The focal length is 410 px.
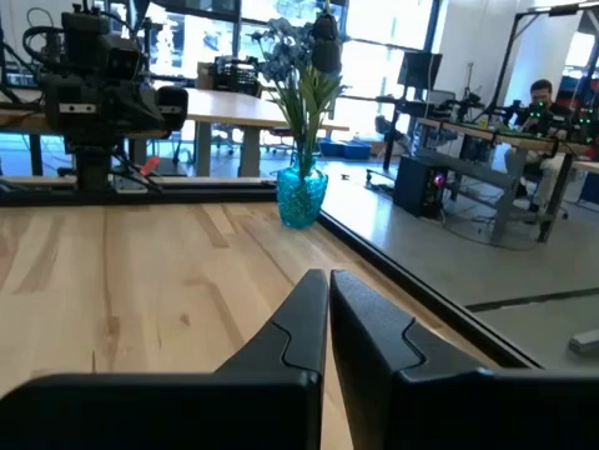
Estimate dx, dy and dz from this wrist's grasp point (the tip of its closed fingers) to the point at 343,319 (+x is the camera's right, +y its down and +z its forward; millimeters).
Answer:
(-1, 2, -24)

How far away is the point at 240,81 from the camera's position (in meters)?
3.493

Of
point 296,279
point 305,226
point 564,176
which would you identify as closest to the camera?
point 296,279

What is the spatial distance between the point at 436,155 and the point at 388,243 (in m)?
1.256

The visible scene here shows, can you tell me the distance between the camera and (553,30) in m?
3.786

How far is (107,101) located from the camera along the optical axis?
492 mm

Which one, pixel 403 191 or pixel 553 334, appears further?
pixel 403 191

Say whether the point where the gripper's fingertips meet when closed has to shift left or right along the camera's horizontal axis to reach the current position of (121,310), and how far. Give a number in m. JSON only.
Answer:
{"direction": "left", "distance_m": 0.190}

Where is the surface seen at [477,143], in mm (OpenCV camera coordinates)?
(1695, -781, 3868)

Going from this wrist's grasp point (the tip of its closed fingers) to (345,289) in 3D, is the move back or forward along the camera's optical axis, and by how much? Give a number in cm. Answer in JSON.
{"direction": "back", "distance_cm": 1.9}

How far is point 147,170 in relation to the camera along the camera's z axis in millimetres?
786

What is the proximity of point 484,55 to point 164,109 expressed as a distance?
171.60 inches

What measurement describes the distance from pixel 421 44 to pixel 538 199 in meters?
2.433

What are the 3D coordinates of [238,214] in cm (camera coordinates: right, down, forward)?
(-10.8, -1.9, 72.9)

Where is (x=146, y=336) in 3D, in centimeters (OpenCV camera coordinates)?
(-14.2, 10.4, 37.7)

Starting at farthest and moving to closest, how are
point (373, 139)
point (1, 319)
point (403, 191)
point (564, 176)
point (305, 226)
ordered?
point (373, 139) > point (403, 191) > point (564, 176) > point (305, 226) > point (1, 319)

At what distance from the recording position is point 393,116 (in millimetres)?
4390

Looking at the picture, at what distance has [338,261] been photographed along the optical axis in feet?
1.912

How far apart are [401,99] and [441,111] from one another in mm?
438

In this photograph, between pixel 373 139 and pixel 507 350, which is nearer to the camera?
pixel 507 350

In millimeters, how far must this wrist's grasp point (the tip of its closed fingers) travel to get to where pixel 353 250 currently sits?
527

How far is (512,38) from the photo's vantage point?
371.9 cm

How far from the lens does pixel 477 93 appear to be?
4118mm

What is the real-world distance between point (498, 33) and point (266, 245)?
14.274ft

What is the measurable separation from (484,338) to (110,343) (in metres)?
0.365

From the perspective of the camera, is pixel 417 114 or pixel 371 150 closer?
pixel 417 114

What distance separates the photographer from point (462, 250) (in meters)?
3.033
